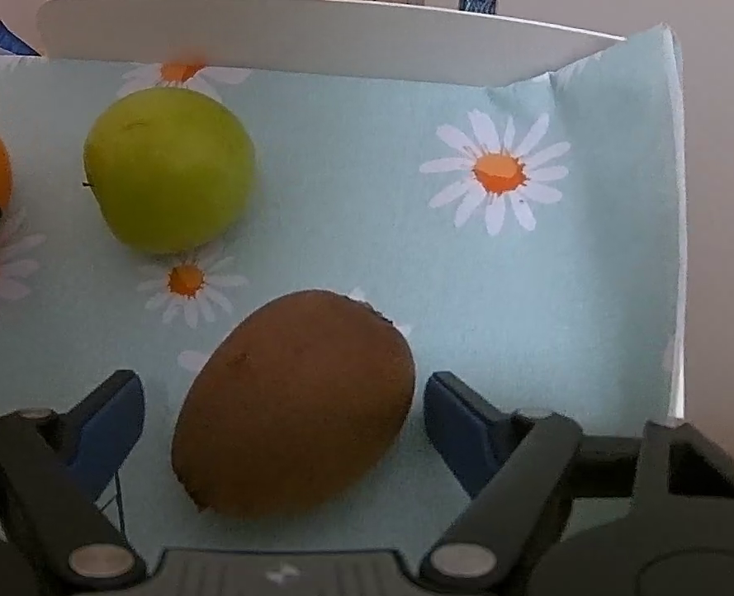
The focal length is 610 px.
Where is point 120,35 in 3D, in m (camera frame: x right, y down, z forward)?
(-0.110, -0.119, 0.245)

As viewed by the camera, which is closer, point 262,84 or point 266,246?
point 266,246

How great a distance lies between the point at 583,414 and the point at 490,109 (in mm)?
124

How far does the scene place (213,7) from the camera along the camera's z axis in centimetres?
22.6

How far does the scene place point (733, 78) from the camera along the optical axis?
272 mm

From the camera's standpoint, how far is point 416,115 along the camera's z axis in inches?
8.96

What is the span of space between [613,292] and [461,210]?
0.06m

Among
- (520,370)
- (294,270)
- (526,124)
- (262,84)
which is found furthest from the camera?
(262,84)

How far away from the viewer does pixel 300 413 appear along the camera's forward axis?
133 mm

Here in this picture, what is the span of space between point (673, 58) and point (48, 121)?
250 mm

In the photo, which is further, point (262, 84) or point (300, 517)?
point (262, 84)

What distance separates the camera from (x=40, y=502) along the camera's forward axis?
6.5 cm

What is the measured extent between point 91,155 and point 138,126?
2.0 cm

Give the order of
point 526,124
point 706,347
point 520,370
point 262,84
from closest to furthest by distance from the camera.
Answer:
point 520,370
point 526,124
point 262,84
point 706,347

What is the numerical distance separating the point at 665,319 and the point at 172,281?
149 millimetres

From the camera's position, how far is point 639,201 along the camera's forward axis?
162 mm

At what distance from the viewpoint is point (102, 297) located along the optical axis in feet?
0.63

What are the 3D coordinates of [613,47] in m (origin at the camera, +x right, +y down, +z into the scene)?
(0.090, -0.085, 0.193)

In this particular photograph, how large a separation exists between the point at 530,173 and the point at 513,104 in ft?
0.11

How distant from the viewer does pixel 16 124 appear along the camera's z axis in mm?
238

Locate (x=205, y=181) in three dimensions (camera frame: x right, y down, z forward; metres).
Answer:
(-0.047, -0.034, 0.172)

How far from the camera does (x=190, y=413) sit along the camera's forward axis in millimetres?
138

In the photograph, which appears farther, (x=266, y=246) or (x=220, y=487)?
(x=266, y=246)
